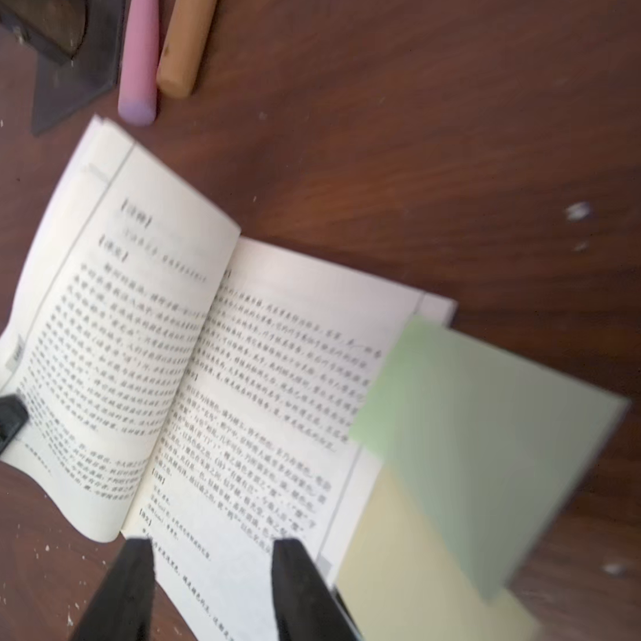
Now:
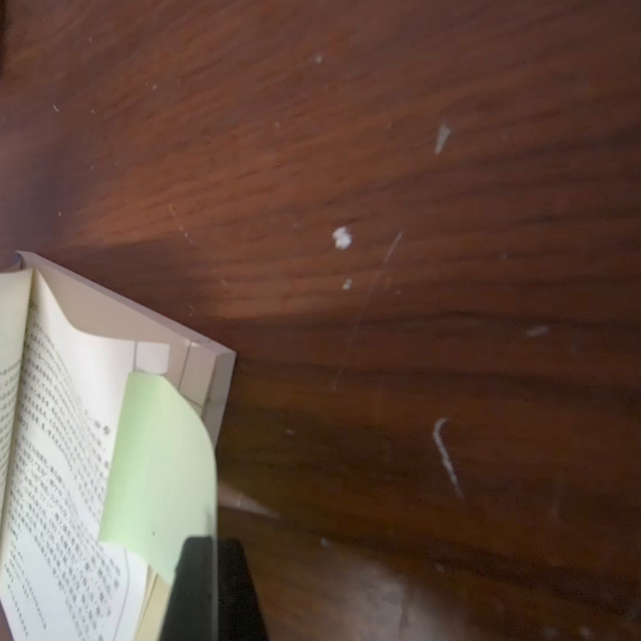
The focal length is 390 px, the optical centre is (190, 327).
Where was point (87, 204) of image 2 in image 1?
[290, 189]
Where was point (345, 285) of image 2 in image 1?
[578, 247]
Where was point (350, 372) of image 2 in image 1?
[581, 313]
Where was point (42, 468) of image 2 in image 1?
[211, 413]
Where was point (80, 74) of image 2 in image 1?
[295, 89]
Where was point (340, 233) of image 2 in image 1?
[575, 208]
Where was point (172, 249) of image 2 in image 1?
[389, 223]
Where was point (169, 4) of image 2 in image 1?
[404, 41]
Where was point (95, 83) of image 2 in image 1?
[312, 96]
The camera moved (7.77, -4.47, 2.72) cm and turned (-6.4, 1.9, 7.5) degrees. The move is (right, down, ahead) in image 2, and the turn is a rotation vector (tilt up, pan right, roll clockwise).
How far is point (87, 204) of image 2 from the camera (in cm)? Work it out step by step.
In image 1: (290, 189)
Lens distortion: small, but non-square pixels can throw off triangulation
Depth by eye ≈ 16.4 cm
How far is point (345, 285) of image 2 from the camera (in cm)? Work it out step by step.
In image 1: (578, 247)
Lens distortion: small
Corrected for the turn = (578, 247) rotated by (6.4, -1.9, -7.5) degrees = (550, 154)
Shift in x = 550 − 345 = 205 px
Pixels from centre = 550 − 190 = 360 px
Depth = (focal length × move right − pixels from centre × move ahead) / shift = (390 × 7.77 − 360 × 2.72) / 205 = (3030.3 − 979.2) / 205 = 2051.1 / 205 = 10.0 cm
